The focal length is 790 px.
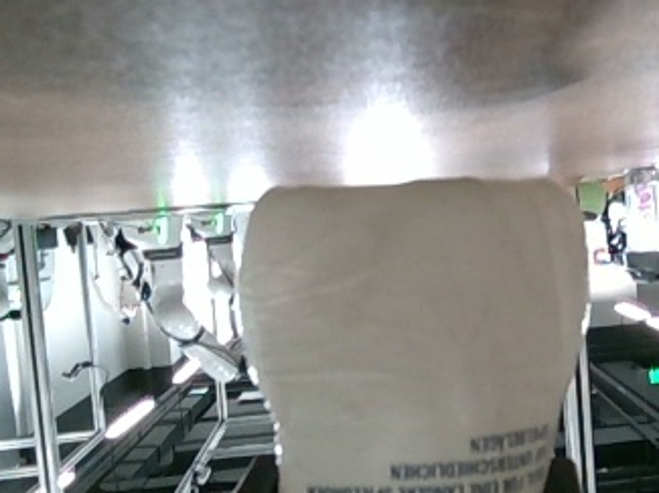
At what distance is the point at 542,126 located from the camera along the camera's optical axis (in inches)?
9.51

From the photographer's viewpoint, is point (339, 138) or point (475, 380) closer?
point (475, 380)

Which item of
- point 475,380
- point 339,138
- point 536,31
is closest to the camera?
point 536,31

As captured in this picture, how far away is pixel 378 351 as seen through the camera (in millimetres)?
130

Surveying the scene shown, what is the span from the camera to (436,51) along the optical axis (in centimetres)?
10.2

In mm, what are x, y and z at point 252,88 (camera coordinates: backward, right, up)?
(-123, -11, 24)

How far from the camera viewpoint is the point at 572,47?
0.104 m

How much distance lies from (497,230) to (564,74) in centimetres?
2.8

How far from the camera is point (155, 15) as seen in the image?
7.6cm

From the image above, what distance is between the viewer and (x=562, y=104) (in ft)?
0.568

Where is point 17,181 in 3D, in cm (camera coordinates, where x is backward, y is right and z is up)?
(-34.1, -12.4, 2.7)

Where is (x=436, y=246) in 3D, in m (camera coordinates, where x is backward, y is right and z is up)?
(-0.130, 0.018, 0.000)

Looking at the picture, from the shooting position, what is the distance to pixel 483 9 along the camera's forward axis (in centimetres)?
8.0

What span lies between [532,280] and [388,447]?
0.037 metres

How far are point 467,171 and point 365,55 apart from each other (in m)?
0.363

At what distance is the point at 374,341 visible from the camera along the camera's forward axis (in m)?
0.130

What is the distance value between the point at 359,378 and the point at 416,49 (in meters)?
0.057

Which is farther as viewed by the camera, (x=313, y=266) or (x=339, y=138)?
(x=339, y=138)

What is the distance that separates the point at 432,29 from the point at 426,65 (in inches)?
0.98

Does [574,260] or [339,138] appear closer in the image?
[574,260]

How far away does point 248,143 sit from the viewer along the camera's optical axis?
0.216 m

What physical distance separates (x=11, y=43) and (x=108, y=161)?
178 millimetres

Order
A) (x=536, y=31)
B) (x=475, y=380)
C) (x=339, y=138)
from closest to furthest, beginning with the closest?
(x=536, y=31) → (x=475, y=380) → (x=339, y=138)
